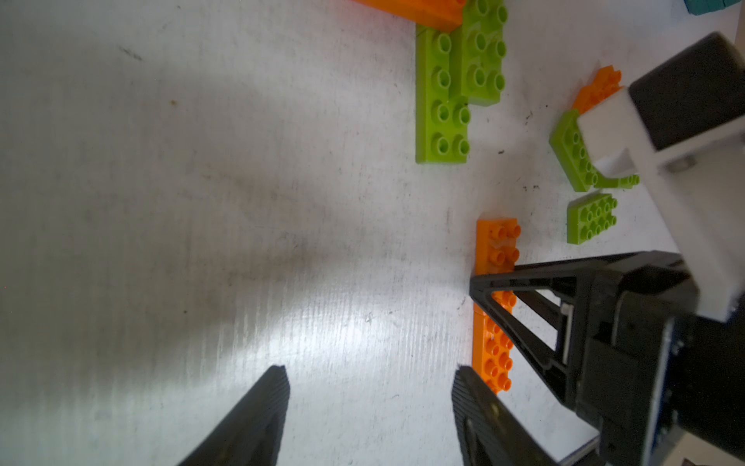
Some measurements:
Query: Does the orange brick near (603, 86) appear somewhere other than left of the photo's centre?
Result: Yes
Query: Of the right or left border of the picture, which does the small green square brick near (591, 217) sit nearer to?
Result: Right
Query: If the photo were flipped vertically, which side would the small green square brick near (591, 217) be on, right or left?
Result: Right
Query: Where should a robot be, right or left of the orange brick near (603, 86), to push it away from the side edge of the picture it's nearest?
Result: Right
